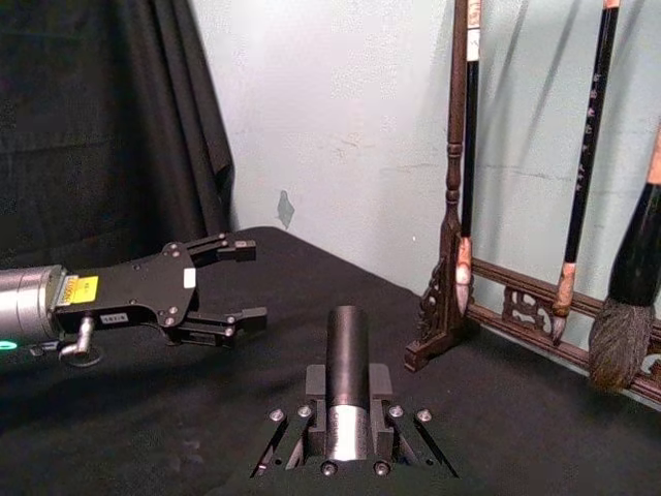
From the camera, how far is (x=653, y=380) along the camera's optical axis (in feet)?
0.873

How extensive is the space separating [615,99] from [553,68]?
0.053 m

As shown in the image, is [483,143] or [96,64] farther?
[96,64]

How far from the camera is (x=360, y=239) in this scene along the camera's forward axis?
23.44 inches

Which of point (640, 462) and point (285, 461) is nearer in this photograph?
point (285, 461)

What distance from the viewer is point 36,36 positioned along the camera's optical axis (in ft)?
2.356

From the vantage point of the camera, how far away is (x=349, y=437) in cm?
13.6

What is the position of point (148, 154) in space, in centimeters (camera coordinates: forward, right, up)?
(86.2, -38.3, 20.0)

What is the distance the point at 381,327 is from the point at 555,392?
0.181 metres

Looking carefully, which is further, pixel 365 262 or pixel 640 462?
pixel 365 262

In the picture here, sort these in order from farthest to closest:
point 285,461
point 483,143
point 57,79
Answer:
1. point 57,79
2. point 483,143
3. point 285,461

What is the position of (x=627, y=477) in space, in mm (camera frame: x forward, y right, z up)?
(271, 201, -154)

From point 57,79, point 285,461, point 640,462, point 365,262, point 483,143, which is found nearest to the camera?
point 285,461

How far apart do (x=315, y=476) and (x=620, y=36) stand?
33.5cm

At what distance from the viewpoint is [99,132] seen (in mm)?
806

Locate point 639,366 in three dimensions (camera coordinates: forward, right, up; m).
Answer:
(0.252, 0.195, -0.074)

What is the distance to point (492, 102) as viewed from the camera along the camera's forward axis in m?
0.365

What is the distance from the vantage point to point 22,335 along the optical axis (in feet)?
0.904

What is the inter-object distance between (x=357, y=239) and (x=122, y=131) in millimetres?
567

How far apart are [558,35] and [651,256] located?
0.183 metres

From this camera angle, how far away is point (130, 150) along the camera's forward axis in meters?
0.848

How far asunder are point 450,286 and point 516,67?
0.640 ft

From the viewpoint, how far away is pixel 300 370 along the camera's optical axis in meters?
0.406
